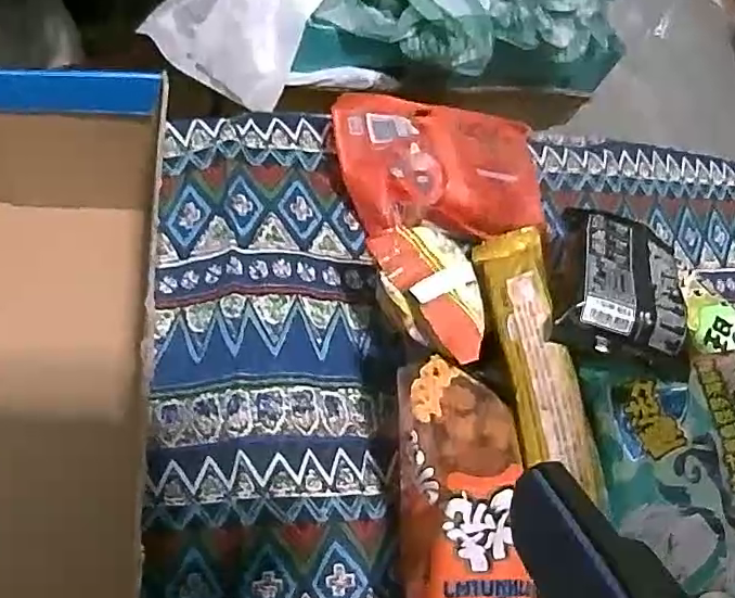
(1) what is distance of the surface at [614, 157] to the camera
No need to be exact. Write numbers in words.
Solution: Forty-eight centimetres.
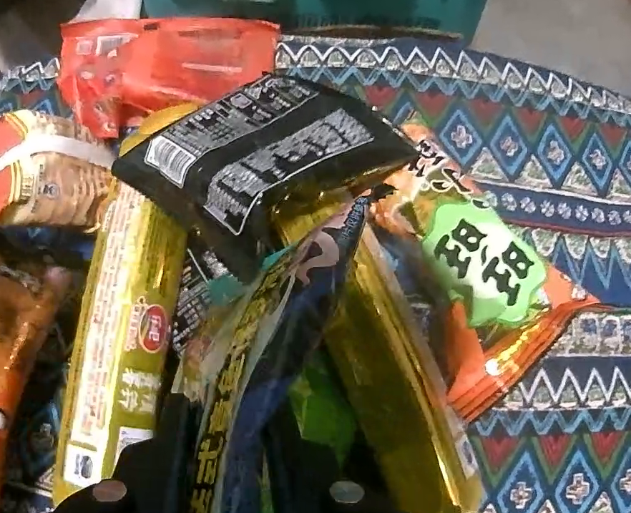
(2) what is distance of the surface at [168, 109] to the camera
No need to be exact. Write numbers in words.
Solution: Twenty-two centimetres.
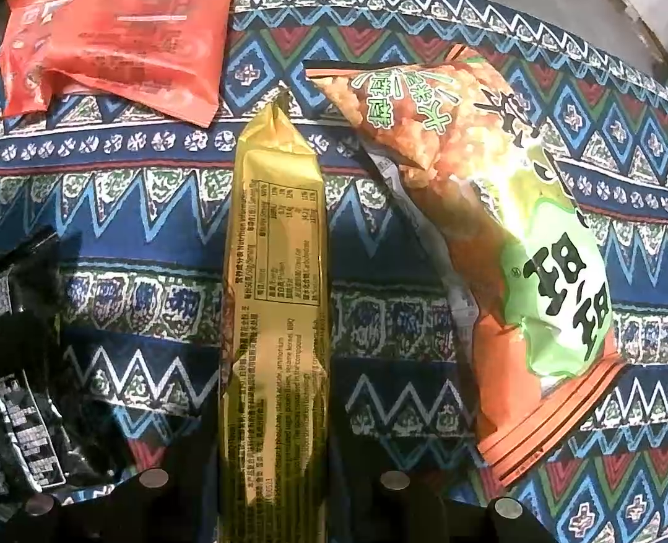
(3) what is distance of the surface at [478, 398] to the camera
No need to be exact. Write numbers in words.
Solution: Twelve centimetres.
